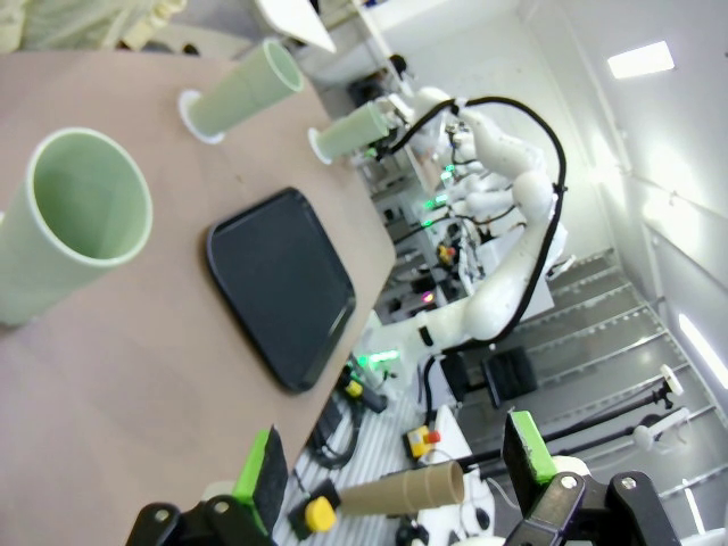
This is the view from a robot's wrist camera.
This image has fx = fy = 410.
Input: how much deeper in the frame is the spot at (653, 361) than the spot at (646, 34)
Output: 3.6 feet
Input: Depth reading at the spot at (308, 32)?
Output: 4.3 feet
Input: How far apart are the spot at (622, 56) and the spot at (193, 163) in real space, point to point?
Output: 11.1 feet
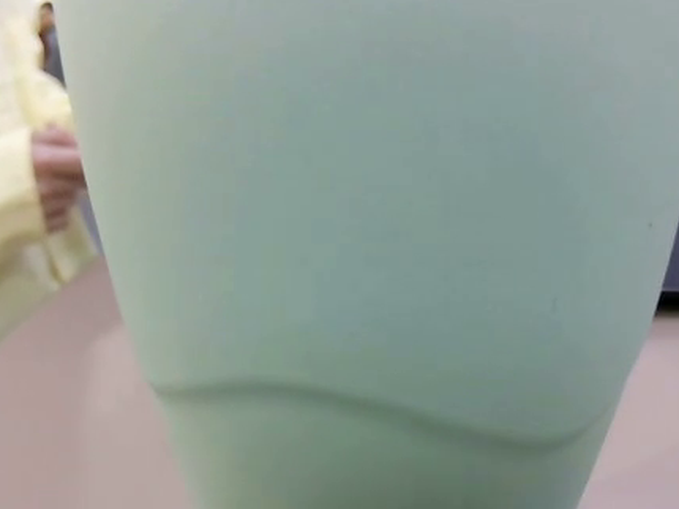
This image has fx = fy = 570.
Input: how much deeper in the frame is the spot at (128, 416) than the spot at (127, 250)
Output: 0.6 feet
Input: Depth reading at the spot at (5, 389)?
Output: 0.9 feet
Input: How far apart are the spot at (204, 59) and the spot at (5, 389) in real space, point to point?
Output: 1.0 feet
